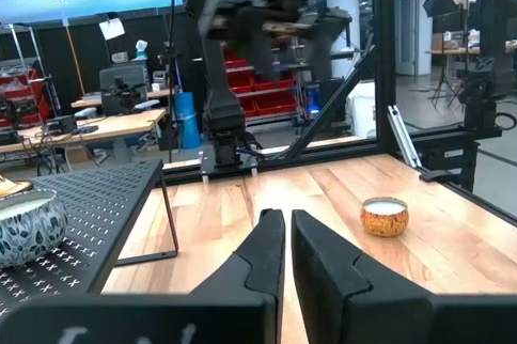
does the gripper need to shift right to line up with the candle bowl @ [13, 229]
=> no
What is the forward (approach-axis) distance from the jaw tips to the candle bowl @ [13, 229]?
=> That'd be 9.6 cm.
